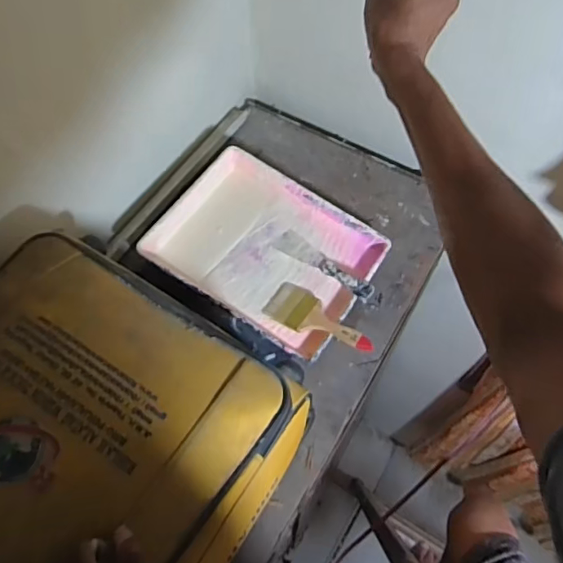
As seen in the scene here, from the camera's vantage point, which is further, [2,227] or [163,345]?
[2,227]

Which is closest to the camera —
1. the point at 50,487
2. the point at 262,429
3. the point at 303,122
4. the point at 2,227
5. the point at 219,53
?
the point at 50,487

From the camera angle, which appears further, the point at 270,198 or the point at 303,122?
the point at 303,122

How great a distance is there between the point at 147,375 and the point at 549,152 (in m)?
0.75

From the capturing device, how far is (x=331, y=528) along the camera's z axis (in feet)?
7.53

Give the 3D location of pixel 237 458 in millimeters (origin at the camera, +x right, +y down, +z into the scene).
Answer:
(-47, 192, 570)

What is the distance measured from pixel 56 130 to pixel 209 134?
1.288 feet

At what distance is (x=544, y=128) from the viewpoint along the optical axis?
86.8cm

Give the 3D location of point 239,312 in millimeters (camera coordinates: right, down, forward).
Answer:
(-70, 51, 876)

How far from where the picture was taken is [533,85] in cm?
82.7

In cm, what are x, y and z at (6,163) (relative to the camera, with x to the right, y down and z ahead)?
(-37.5, -16.1, 71.8)

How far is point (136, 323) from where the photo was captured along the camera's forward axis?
0.62 meters

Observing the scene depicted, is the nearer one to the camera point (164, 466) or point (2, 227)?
point (164, 466)

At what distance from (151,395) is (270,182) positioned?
57.1cm

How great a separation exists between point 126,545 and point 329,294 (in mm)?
538

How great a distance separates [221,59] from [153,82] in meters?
0.19

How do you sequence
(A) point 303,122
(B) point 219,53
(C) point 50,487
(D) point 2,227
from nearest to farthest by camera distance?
(C) point 50,487
(D) point 2,227
(B) point 219,53
(A) point 303,122

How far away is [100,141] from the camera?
86.4 cm

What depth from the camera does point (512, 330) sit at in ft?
1.09

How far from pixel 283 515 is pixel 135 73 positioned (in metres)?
0.74

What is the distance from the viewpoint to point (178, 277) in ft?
2.91

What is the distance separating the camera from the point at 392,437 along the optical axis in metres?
2.60

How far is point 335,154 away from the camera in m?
1.11
